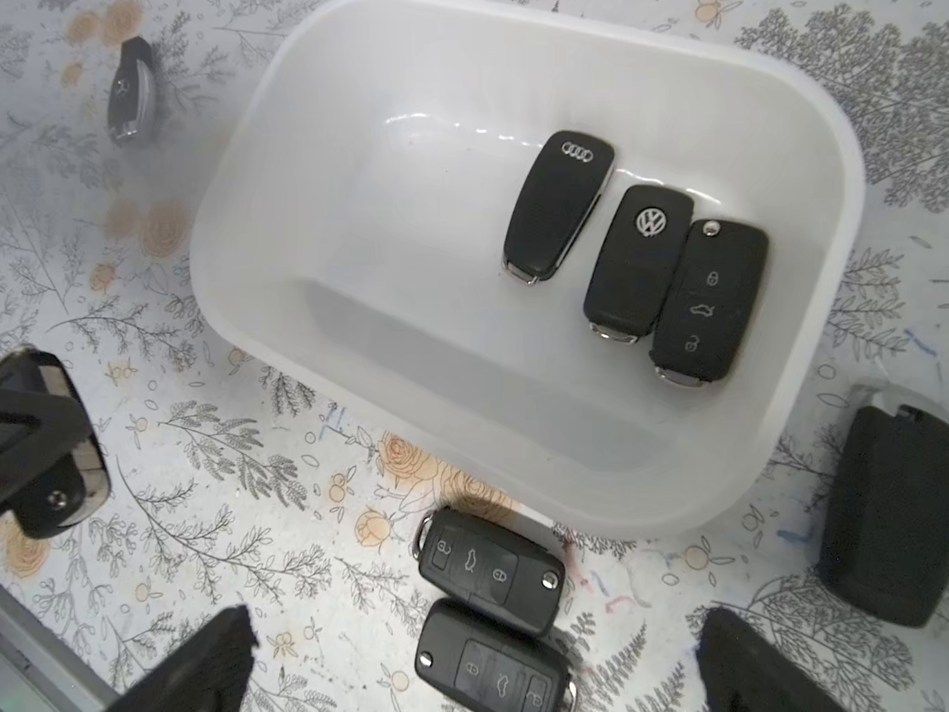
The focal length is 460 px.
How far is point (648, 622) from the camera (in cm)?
19.7
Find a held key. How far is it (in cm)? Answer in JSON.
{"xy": [88, 469], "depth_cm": 17.2}
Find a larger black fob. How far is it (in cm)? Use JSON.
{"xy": [901, 516], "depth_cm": 16.7}
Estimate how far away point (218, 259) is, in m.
0.214
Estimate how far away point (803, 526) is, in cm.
18.8
